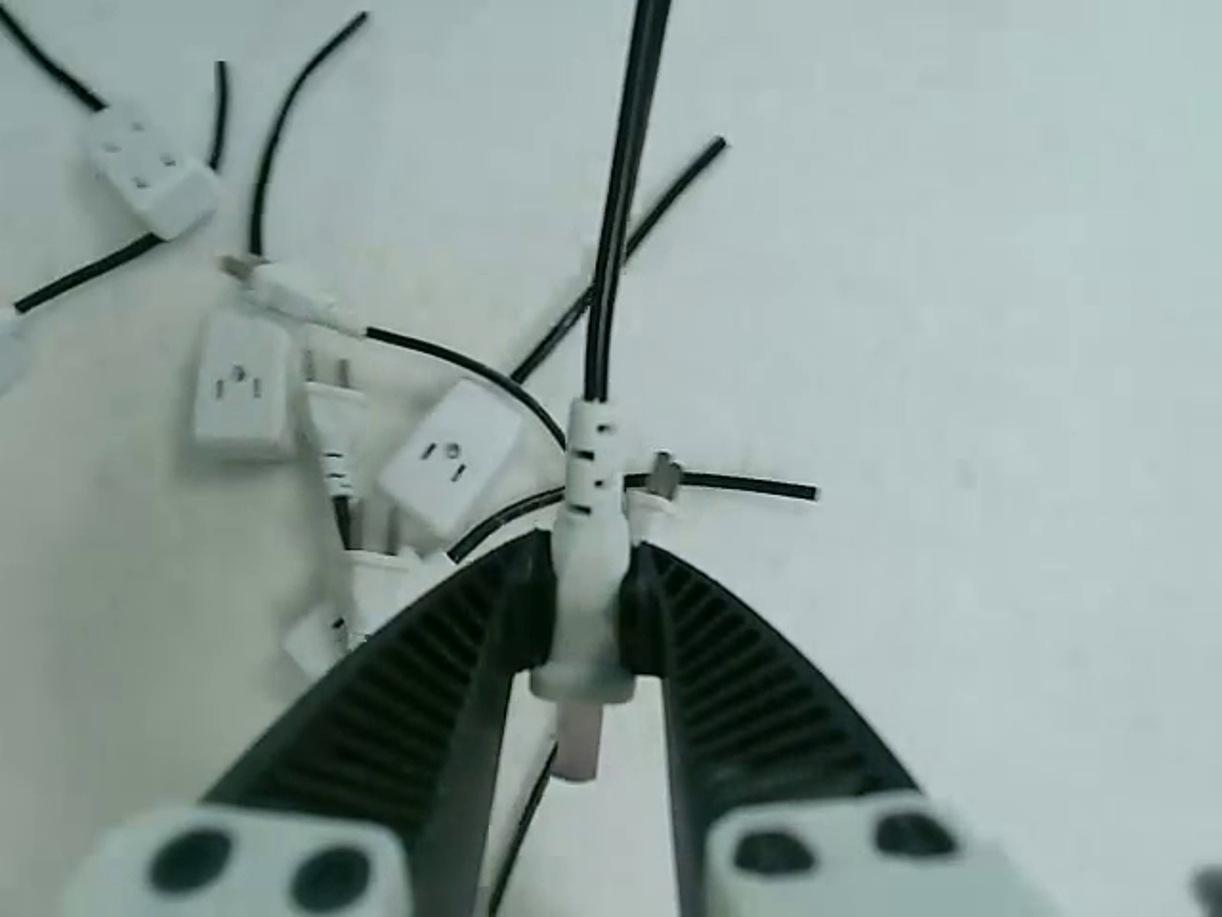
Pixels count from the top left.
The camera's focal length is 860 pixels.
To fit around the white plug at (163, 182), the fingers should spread 2.5 centimeters.
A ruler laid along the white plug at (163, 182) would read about 5.4 centimeters.
